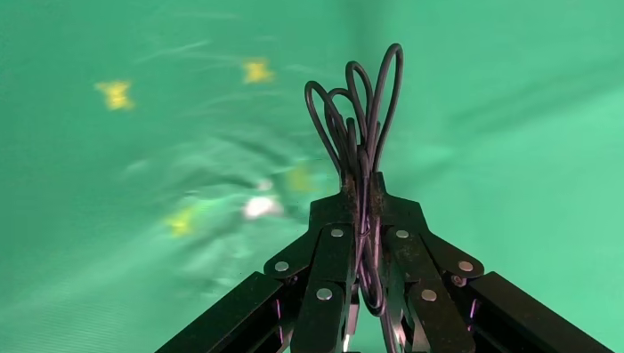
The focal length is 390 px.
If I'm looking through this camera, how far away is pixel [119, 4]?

0.183 m

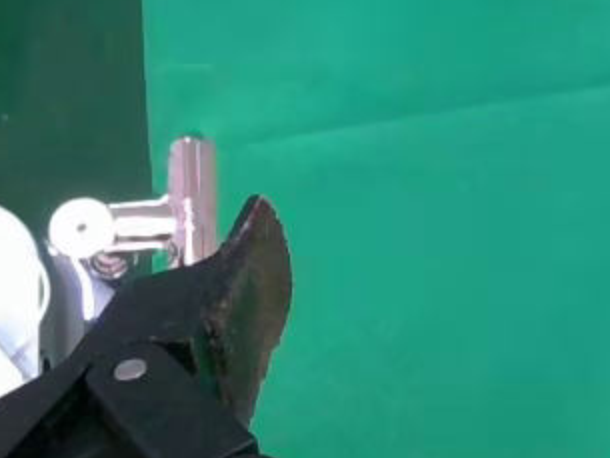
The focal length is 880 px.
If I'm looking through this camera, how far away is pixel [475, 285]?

0.359 m

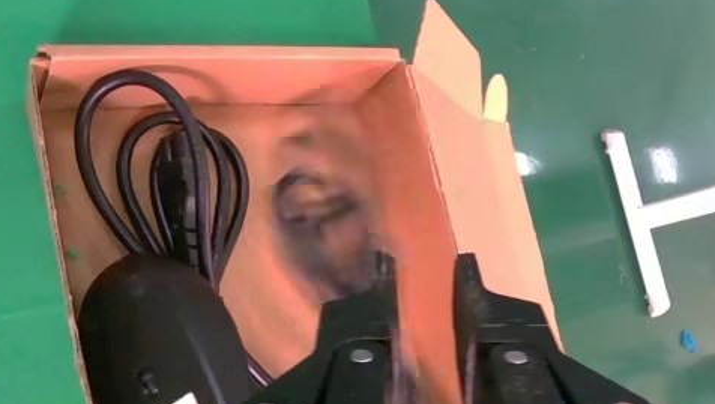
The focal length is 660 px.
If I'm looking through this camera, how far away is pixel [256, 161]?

0.349 m

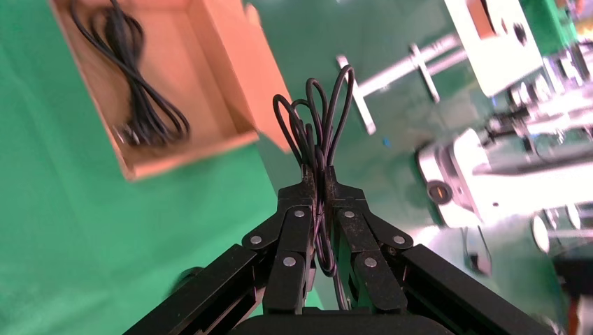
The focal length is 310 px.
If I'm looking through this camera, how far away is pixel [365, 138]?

1.799 m

